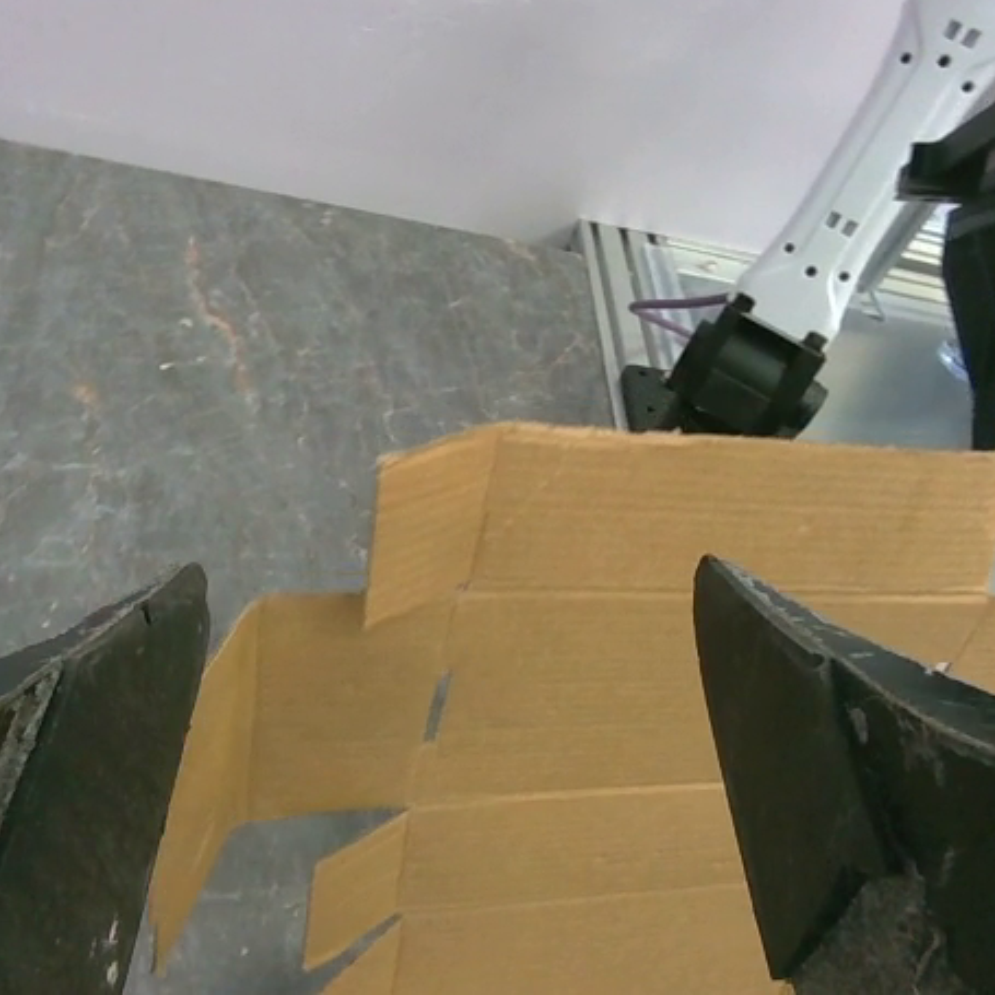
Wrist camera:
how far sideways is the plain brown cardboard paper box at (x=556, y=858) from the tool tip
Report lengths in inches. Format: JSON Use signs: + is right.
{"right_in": 1.4}
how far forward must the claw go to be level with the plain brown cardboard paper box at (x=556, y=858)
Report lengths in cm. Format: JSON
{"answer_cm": 0.6}
